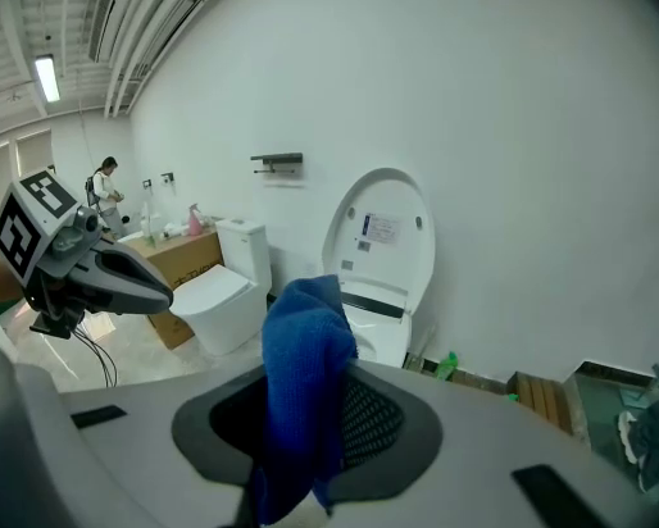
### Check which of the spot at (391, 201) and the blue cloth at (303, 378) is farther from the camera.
The spot at (391, 201).

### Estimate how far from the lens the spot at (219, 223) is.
~109.1 cm.

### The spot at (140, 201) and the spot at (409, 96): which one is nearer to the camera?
The spot at (409, 96).

